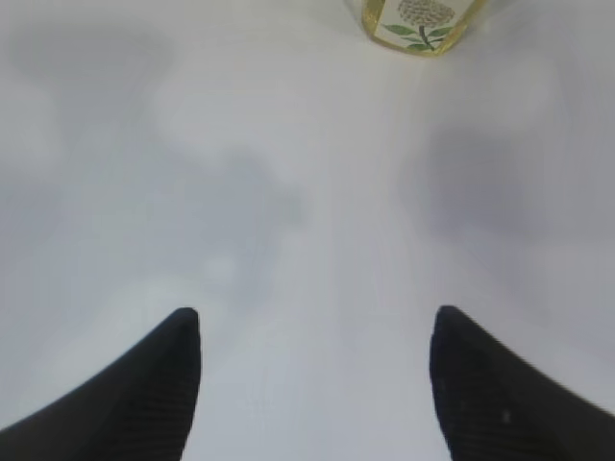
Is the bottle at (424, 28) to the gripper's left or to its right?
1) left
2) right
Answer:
2
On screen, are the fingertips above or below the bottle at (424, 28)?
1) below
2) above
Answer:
1
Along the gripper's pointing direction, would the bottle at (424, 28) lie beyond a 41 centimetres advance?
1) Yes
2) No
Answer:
2
